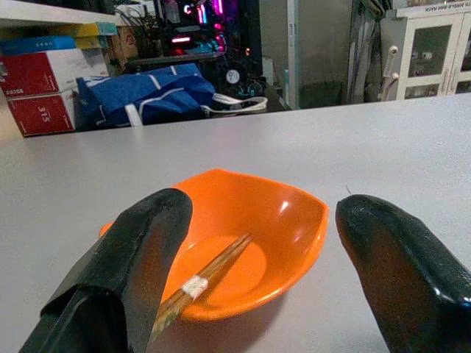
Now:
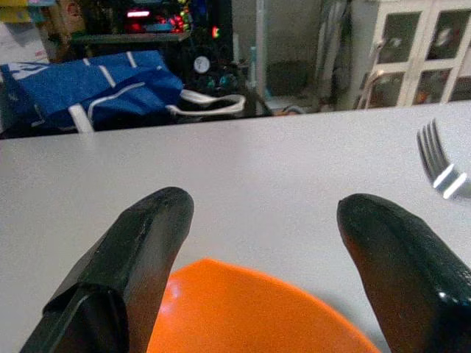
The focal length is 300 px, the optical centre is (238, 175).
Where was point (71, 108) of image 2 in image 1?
[126, 106]
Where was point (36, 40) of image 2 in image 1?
[101, 62]
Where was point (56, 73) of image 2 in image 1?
[116, 81]
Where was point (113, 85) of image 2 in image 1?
[159, 88]
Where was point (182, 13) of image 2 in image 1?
[217, 37]
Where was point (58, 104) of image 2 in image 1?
[117, 103]
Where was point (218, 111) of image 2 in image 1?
[244, 109]
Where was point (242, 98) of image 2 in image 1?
[265, 99]
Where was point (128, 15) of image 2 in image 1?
[173, 41]
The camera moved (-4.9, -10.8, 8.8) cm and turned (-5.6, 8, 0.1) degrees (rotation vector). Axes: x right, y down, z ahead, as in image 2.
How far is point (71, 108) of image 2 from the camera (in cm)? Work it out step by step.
Match in image 1: (126, 106)
Lens distortion: small
Without the rotation = (126, 106) rotated by (5.6, -8, -0.1) degrees = (71, 69)
Disparity in y = 69 - 108 = -39 px
Pixels from centre = 69 - 175 = -106 px
Depth = (focal length · move down - pixels from centre · move ahead) / disparity = (300 · (-10.8) - (-106) · 8.8) / (-39) = (-3240 - (-932.8)) / (-39) = -2307.2 / (-39) = 59.2 cm
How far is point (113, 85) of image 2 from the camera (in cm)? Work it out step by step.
Match in image 1: (159, 88)
Lens distortion: small
Without the rotation = (159, 88) rotated by (5.6, -8, -0.1) degrees = (108, 50)
Disparity in y = 50 - 85 = -35 px
Pixels from centre = 50 - 175 = -125 px
Depth = (focal length · move down - pixels from centre · move ahead) / disparity = (300 · (-10.8) - (-125) · 8.8) / (-35) = (-3240 - (-1100)) / (-35) = -2140 / (-35) = 61.1 cm
